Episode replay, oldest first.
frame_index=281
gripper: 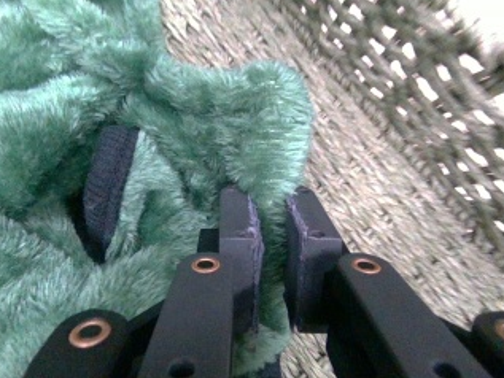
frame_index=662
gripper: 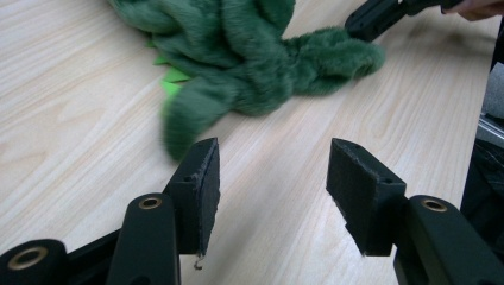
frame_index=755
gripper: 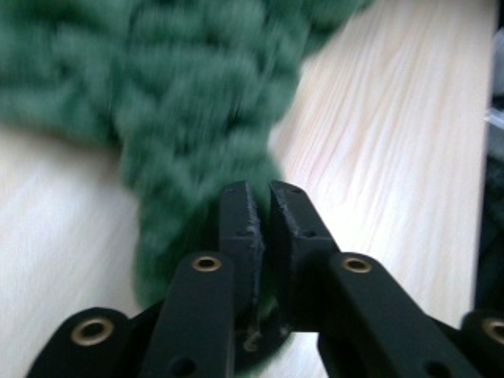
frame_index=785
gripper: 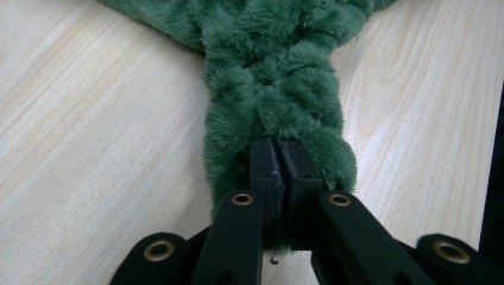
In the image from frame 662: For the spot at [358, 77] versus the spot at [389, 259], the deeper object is the spot at [358, 77].
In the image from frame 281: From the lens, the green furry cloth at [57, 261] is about 4 inches away.
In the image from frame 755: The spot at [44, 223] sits 5 inches from the camera.
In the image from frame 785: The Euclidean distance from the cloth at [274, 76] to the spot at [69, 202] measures 4 inches.
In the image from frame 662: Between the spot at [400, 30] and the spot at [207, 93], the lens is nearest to the spot at [207, 93].
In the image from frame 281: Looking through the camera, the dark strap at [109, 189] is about 4 inches away.
